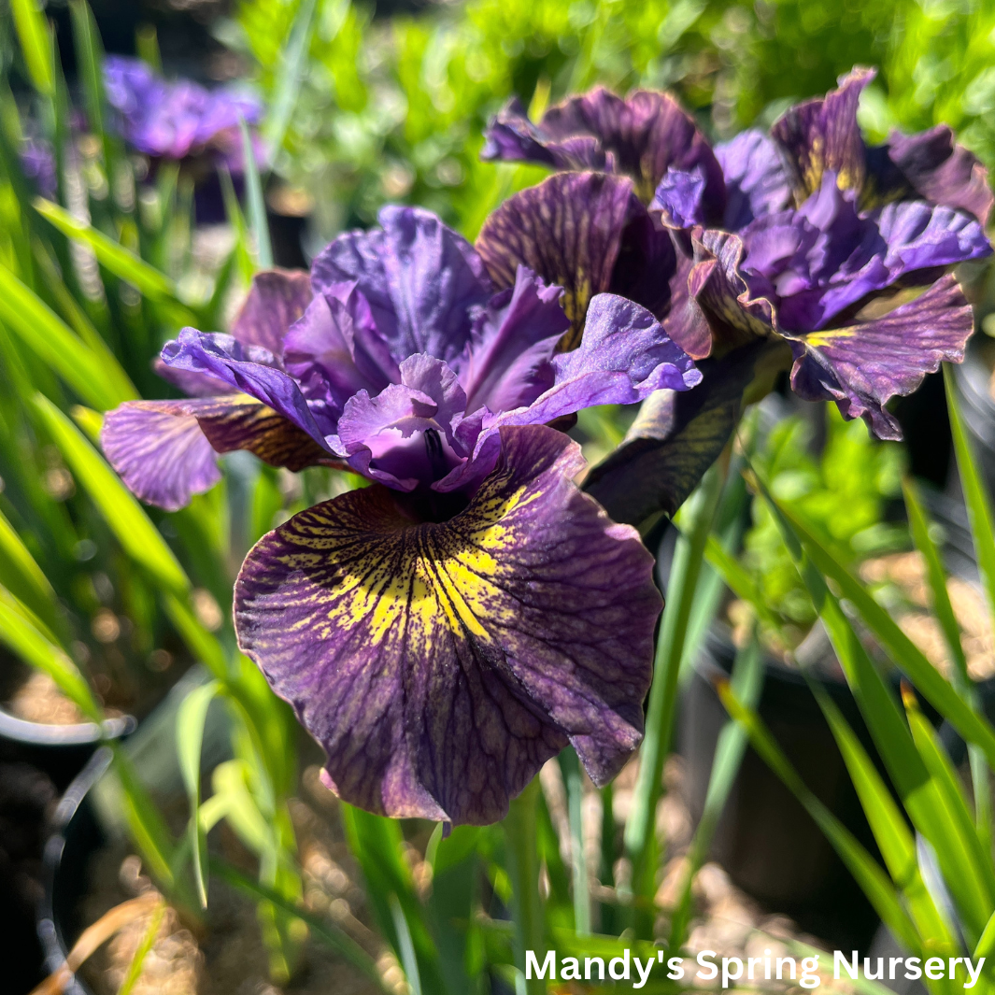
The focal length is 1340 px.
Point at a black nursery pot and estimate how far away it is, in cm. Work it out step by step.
Position in the image: (771, 810)
Edges: (717, 628), (840, 947)
Apparent size = sqrt((840 - 717)^2 + (947 - 628)^2) = 342 px
True size ≈ 12.2 cm
Depth = focal length * true size / apparent size = 1340 * 12.2 / 342 = 47.8 cm
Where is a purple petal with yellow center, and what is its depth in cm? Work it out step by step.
Position in the image: (456, 635)
Edges: (253, 659), (659, 611)
Apparent size = sqrt((659 - 253)^2 + (659 - 611)^2) = 409 px
True size ≈ 7.1 cm
Depth = focal length * true size / apparent size = 1340 * 7.1 / 409 = 23.3 cm
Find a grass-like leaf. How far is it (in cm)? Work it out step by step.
Position in the image: (828, 825)
Edges: (720, 686), (919, 948)
Apparent size = sqrt((919 - 720)^2 + (948 - 686)^2) = 329 px
True size ≈ 7.5 cm
Depth = focal length * true size / apparent size = 1340 * 7.5 / 329 = 30.5 cm
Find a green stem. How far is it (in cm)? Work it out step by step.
Position in the image: (664, 697)
Edges: (637, 931), (717, 465)
Apparent size = sqrt((717 - 637)^2 + (931 - 465)^2) = 473 px
True size ≈ 10.7 cm
Depth = focal length * true size / apparent size = 1340 * 10.7 / 473 = 30.3 cm
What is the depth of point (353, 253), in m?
0.281
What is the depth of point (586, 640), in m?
0.229
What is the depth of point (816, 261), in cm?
27.4
